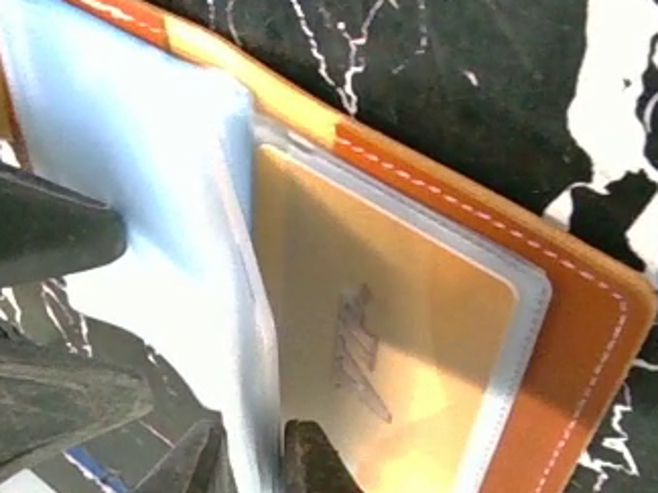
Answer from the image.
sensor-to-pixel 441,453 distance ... 174 millimeters
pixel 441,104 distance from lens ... 139 millimeters
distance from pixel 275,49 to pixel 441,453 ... 84 millimeters
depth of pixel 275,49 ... 156 millimeters
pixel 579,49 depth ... 119 millimeters
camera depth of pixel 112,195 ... 207 millimeters
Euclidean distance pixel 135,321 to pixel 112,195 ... 44 millimeters
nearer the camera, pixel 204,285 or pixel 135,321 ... pixel 204,285
